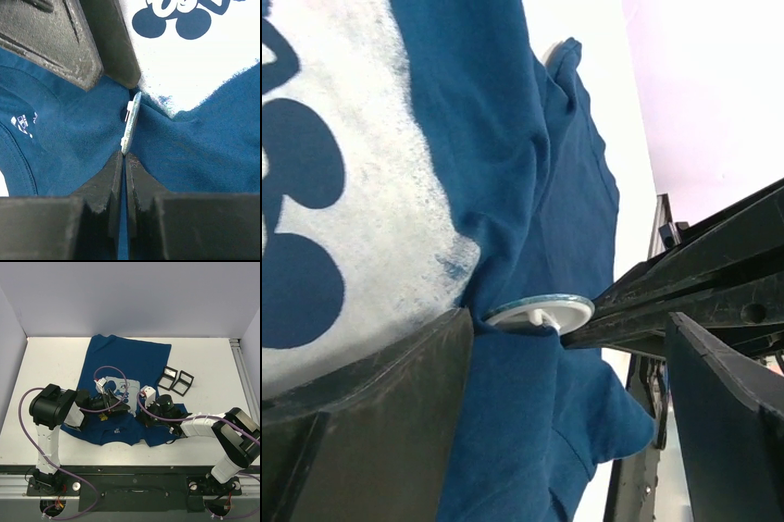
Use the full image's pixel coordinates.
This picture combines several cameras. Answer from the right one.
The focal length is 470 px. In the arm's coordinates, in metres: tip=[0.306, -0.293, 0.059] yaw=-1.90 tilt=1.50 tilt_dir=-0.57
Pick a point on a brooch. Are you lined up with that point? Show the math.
Brooch: at (538, 313)
Going straight down, the gripper lands at: (443, 331)
Error right in the picture ≈ 0.012 m
Error up in the picture ≈ 0.008 m
Picture right, in the arm's axes = (cos(yaw), sin(yaw)) = (cos(-1.90), sin(-1.90)) = (-0.323, -0.946)
Picture up, in the arm's axes = (-sin(yaw), cos(yaw)) = (0.946, -0.323)
Move = error right * picture right + error up * picture up = 0.012 * (-0.323, -0.946) + 0.008 * (0.946, -0.323) = (0.004, -0.014) m
Goal = tip + move = (0.306, -0.293) + (0.004, -0.014) = (0.310, -0.307) m
Length of the move = sqrt(0.004^2 + (-0.014)^2) = 0.015 m
Lined up (within 0.02 m)? 0.015 < 0.02, so yes
